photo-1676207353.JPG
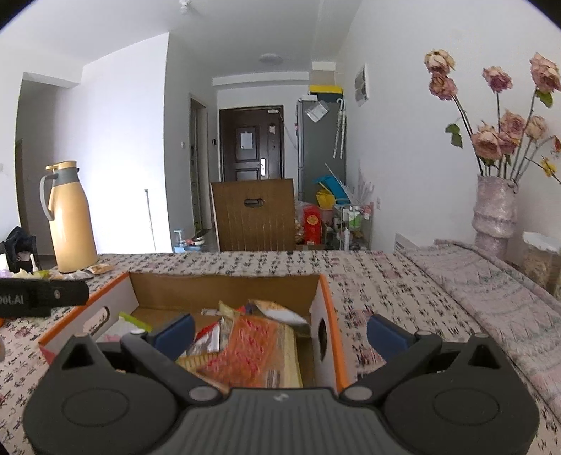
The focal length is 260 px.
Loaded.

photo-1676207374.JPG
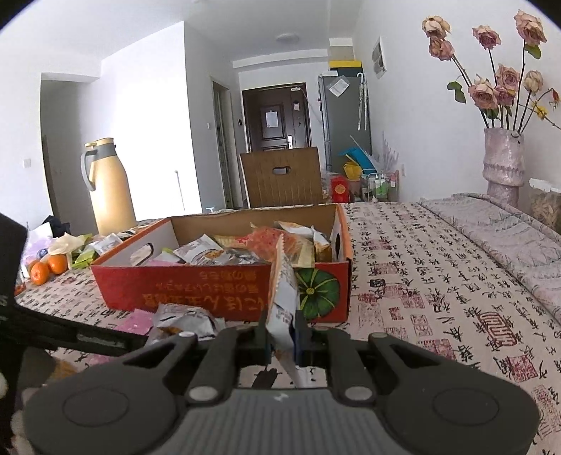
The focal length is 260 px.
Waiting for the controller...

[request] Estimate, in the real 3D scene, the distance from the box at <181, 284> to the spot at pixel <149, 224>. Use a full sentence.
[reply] Taking depth into account, the box at <181, 284> and the spot at pixel <149, 224> are 2 ft apart.
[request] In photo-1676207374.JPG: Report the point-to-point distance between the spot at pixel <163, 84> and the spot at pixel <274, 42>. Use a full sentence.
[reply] Measured point to point, the spot at pixel <163, 84> and the spot at pixel <274, 42> are 6 ft apart.
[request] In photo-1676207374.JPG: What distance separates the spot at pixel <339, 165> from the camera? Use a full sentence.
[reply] The distance from the camera to the spot at pixel <339, 165> is 10 ft.
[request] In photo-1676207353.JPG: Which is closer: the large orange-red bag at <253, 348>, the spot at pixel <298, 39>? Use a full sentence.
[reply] Between the spot at pixel <298, 39> and the large orange-red bag at <253, 348>, the nearer to the camera turns out to be the large orange-red bag at <253, 348>.
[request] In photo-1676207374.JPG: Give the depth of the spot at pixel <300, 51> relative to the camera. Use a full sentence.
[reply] Relative to the camera, the spot at pixel <300, 51> sits at a depth of 13 ft.
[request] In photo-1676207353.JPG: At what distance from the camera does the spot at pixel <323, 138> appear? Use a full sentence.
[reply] Looking through the camera, the spot at pixel <323, 138> is about 10 ft away.
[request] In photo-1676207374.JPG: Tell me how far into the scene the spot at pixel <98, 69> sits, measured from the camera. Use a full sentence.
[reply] The camera depth at the spot at pixel <98, 69> is 8 ft.
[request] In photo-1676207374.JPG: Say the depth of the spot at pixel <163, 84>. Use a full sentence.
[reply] The distance from the camera to the spot at pixel <163, 84> is 8 ft.
